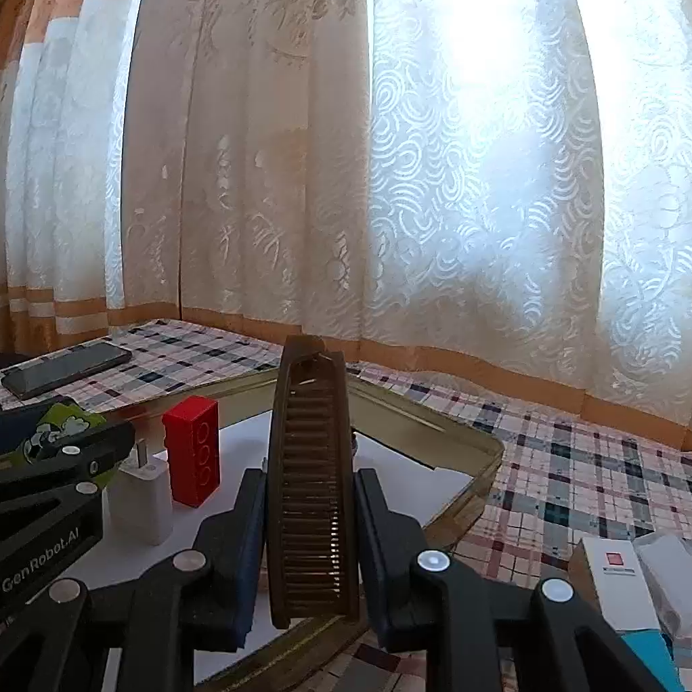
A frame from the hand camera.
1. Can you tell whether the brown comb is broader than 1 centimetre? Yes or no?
Yes.
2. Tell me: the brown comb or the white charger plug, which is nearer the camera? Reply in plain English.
Between the brown comb and the white charger plug, the one more in the foreground is the brown comb.
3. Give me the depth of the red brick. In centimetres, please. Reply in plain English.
In camera coordinates, the red brick has a depth of 23.2 centimetres.
